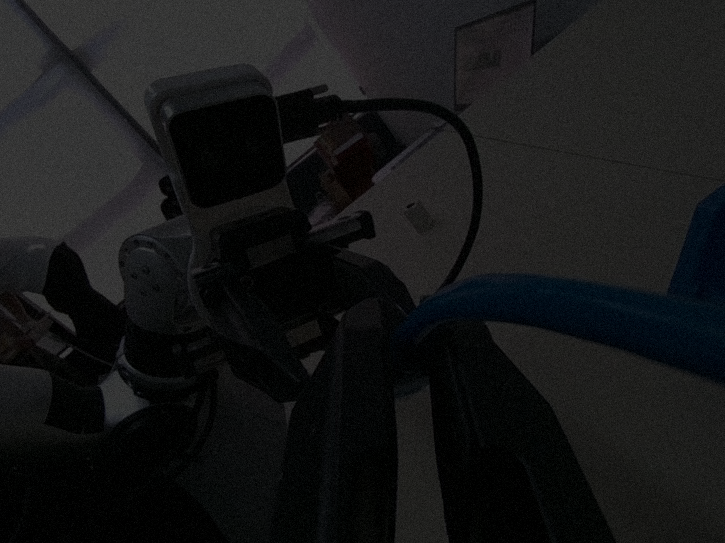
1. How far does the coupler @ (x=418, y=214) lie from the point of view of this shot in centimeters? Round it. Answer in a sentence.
Seen from the camera, the coupler @ (x=418, y=214) lies at a depth of 55 centimetres.
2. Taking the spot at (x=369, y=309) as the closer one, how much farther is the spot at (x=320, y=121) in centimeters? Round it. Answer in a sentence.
Subtracting the depth of the spot at (x=369, y=309) from that of the spot at (x=320, y=121) gives 10 centimetres.
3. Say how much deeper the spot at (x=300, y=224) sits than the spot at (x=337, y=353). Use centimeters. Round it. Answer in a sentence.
From the camera, the spot at (x=300, y=224) is more distant than the spot at (x=337, y=353) by 10 centimetres.
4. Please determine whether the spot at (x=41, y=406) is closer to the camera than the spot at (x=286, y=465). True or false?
False
